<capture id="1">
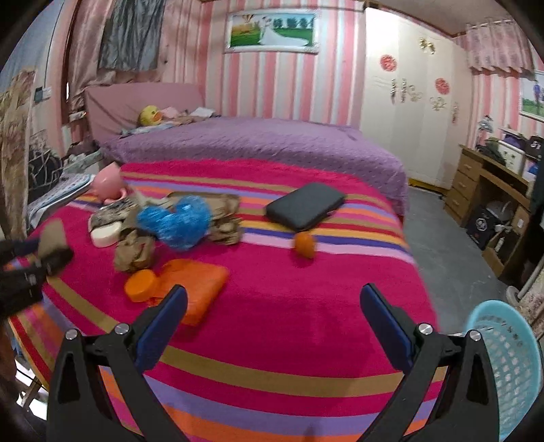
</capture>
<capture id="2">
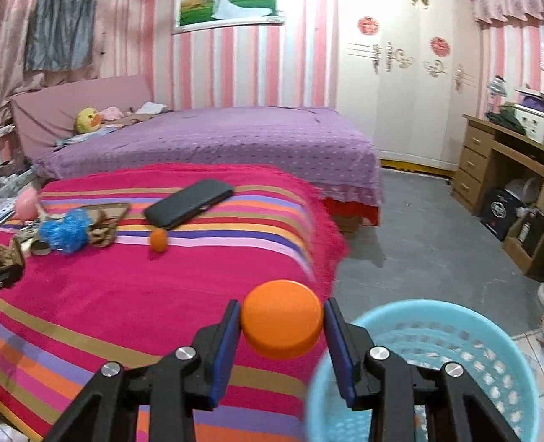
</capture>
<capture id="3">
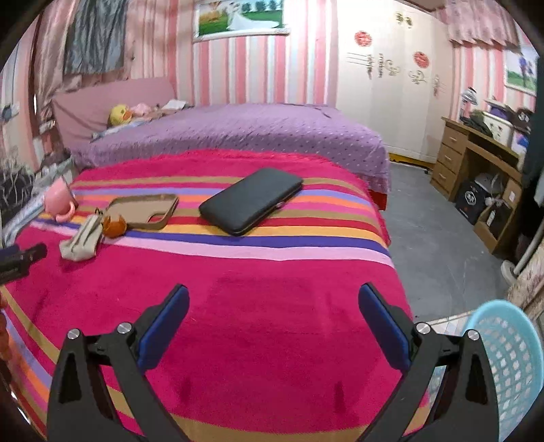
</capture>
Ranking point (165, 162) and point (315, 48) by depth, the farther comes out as point (315, 48).
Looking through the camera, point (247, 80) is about 91.7 in away.
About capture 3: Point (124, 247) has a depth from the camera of 8.6 in.
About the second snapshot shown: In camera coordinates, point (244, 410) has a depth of 6.0 in.
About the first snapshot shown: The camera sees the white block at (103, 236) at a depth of 9.4 in.
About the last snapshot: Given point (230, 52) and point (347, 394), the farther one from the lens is point (230, 52).
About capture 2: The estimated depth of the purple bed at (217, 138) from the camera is 43.6 in.
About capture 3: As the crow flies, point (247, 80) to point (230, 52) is 20.3 in.
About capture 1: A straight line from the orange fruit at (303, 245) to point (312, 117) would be 111.5 in long.
